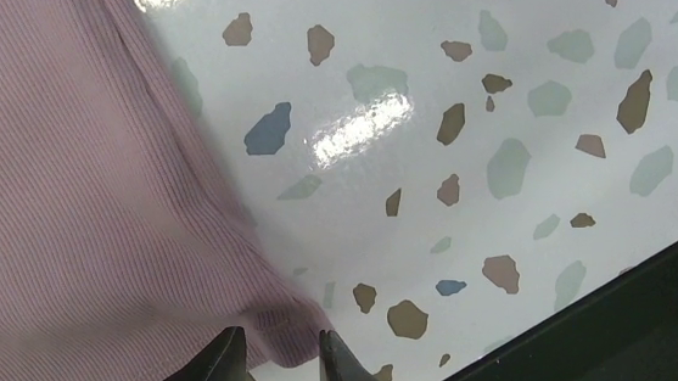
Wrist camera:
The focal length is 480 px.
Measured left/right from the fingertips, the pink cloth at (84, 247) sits 6.4 cm left.
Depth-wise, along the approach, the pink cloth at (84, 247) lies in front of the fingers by 2.6 cm.
